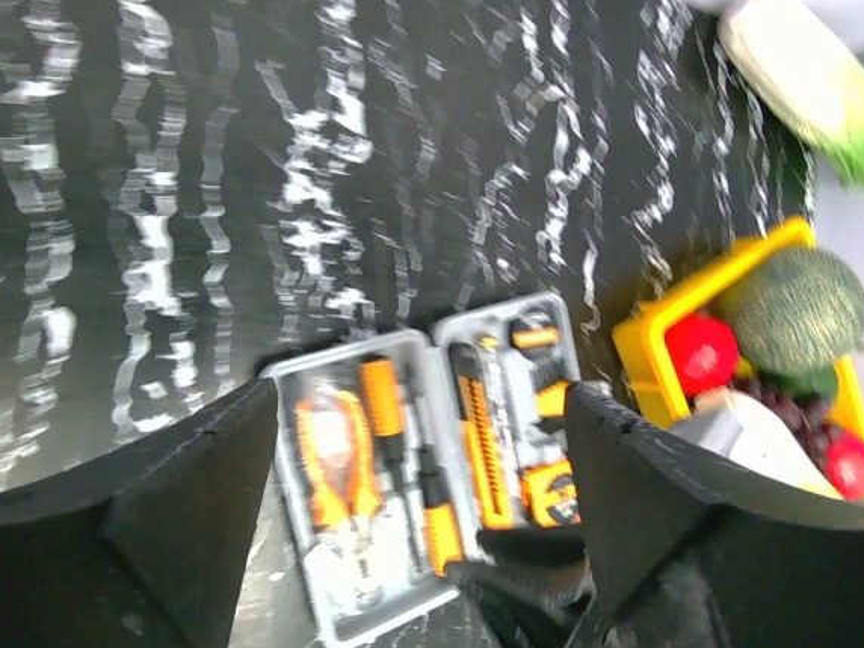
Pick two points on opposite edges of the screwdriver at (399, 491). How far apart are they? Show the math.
Physical size ≈ 16.0 cm
Edge pixels: (374, 355), (415, 570)
Apparent size = √((415 - 374)² + (570 - 355)²) = 219 px
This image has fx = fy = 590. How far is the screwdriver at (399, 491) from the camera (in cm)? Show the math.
Distance from the camera = focal length × physical size / apparent size = 590 × 16.0 / 219 = 43.1 cm
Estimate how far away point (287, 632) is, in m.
0.398
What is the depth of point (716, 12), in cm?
61.2
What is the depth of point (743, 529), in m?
0.065
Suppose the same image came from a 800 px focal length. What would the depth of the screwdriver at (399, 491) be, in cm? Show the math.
Distance from the camera = focal length × physical size / apparent size = 800 × 16.0 / 219 = 58.4 cm
